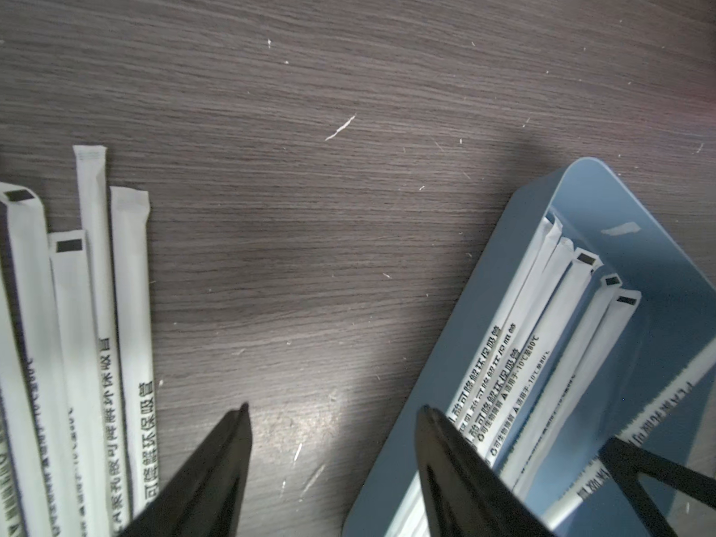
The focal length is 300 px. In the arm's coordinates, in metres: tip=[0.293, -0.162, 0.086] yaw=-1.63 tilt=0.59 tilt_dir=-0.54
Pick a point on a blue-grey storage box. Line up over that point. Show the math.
Blue-grey storage box: pixel (679, 317)
Where the gripper would land: (287, 366)
Gap right in the picture ≈ 0.292 m
Gap up in the picture ≈ 0.015 m
Picture right, in the arm's axes = (cos(yaw), sin(yaw)) = (cos(-1.63), sin(-1.63)) = (-0.059, -0.998)
Picture up, in the arm's axes = (-sin(yaw), cos(yaw)) = (0.998, -0.059)
Move = gap right × picture right + gap up × picture up = 0.292 × (-0.059, -0.998) + 0.015 × (0.998, -0.059) = (-0.002, -0.292) m
Target = tip + move = (0.293, -0.162) + (-0.002, -0.292) = (0.291, -0.454) m
Length of the move = √((-0.002)² + (-0.292)²) = 0.292 m
Already lined up (within 0.02 m)? 0.292 ≥ 0.02, so no
